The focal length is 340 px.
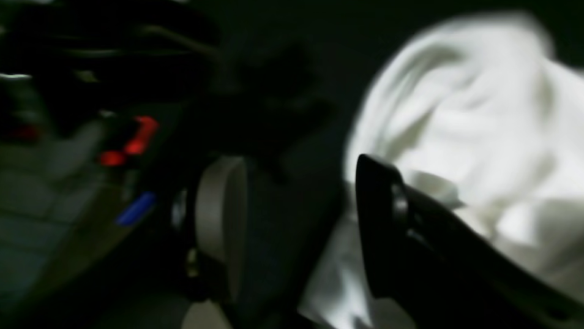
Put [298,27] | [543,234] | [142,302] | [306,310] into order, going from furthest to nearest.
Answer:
[298,27] > [306,310] > [543,234] > [142,302]

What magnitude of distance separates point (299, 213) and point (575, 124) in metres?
0.19

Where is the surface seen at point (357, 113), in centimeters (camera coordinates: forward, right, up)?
(28.5, 5.5, 4.3)

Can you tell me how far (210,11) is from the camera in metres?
0.50

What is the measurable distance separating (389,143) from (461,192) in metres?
0.06

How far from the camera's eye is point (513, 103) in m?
0.20

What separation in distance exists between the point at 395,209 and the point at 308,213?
0.672 feet

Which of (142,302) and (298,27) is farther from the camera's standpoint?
(298,27)

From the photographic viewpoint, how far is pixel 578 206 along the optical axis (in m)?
0.17

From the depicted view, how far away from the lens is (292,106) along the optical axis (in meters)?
0.33

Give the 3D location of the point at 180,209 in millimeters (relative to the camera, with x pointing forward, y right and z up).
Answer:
(78, -26, -11)

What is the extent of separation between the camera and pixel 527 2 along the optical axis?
0.23m

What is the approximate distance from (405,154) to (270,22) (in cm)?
25.3

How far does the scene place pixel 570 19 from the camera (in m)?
0.21

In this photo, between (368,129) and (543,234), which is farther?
(368,129)

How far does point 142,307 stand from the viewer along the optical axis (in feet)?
0.21

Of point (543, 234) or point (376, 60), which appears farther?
point (376, 60)

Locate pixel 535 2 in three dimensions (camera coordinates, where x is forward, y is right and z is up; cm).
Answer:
(22.8, 16.6, 11.0)

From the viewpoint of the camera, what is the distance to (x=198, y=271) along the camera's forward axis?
81 millimetres

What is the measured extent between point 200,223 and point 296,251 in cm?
20.5

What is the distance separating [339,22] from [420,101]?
0.14 m

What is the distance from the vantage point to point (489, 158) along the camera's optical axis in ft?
0.66

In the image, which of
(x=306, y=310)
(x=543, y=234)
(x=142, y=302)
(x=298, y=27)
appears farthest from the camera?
(x=298, y=27)
